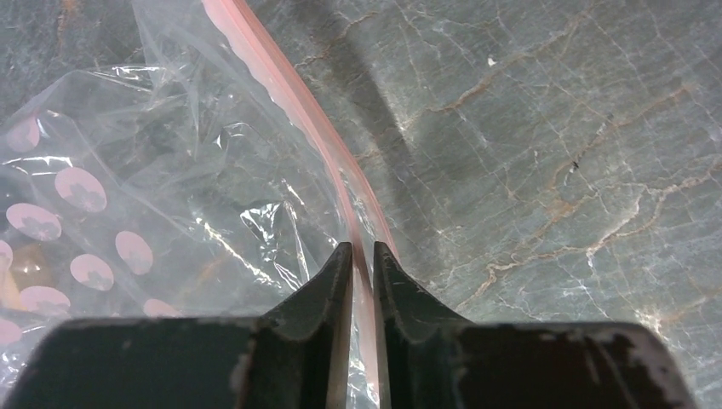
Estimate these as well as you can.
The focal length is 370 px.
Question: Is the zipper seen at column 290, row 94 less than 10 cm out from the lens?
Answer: No

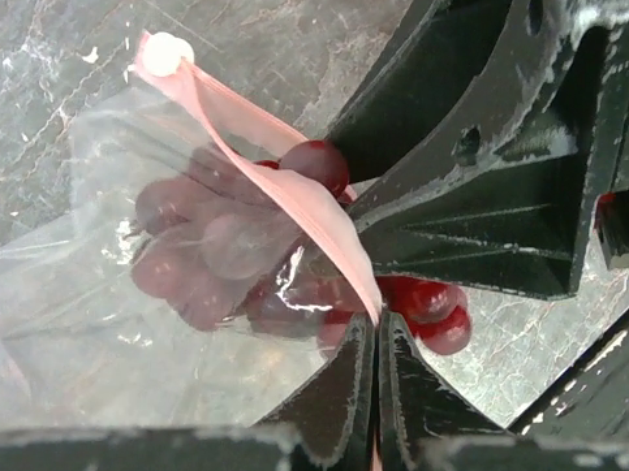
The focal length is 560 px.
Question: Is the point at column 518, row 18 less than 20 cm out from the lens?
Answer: Yes

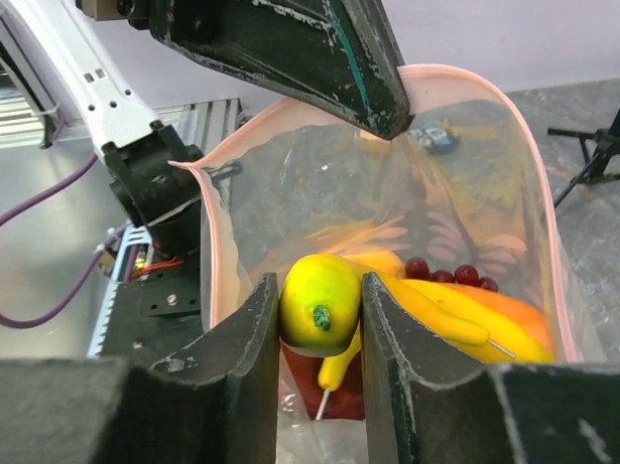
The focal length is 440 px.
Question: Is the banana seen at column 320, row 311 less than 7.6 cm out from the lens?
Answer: No

